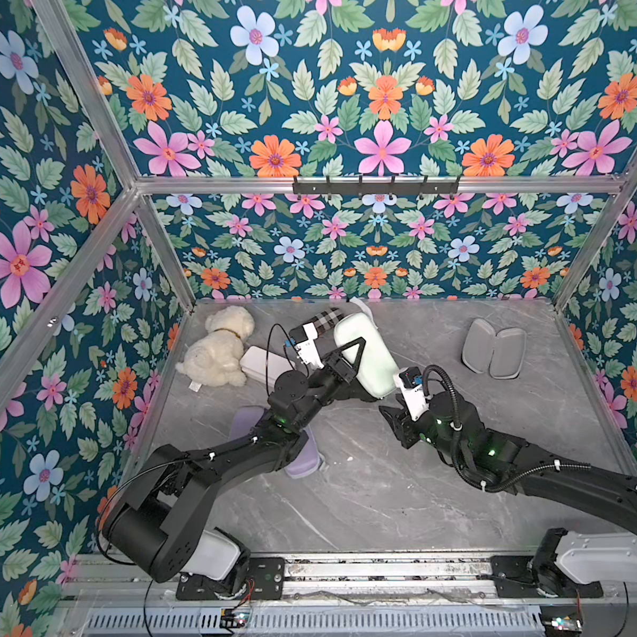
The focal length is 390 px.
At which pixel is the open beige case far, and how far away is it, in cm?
(500, 353), 109.8 cm
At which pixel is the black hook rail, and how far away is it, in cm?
(361, 188), 94.8 cm
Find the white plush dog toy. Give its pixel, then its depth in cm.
(212, 358), 98.1 cm
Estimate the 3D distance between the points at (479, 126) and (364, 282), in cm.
52.4
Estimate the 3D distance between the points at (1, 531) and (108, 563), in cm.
22.7
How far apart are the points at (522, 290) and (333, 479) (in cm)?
83.5
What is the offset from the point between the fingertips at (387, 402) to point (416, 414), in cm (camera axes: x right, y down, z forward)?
4.4, 0.7, -9.4
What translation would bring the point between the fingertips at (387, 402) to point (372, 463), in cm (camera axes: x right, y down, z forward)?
-2.6, 16.0, 10.8
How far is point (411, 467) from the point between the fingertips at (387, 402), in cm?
20.3
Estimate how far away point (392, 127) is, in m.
0.859
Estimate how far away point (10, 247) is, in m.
0.642
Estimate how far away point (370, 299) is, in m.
1.260
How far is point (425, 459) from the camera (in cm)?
90.8
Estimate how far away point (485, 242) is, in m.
1.109
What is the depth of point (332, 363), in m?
0.705
